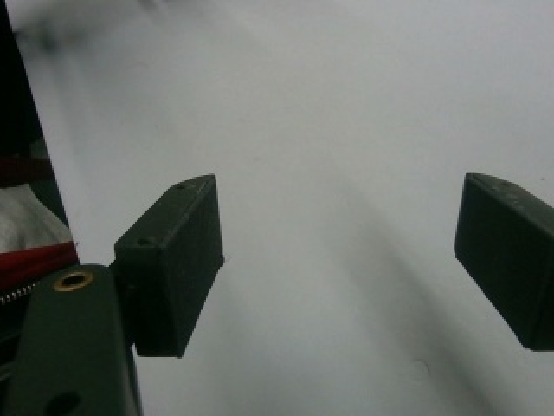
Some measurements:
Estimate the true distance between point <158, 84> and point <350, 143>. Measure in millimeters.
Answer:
150 millimeters.
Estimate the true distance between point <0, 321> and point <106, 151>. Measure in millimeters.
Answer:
106 millimeters.
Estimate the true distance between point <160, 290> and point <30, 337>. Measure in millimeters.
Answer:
20 millimeters.
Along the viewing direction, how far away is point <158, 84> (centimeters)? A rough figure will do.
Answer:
26 centimeters.
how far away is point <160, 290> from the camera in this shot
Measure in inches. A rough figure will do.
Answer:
3 inches.
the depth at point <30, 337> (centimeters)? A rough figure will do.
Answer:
6 centimeters.
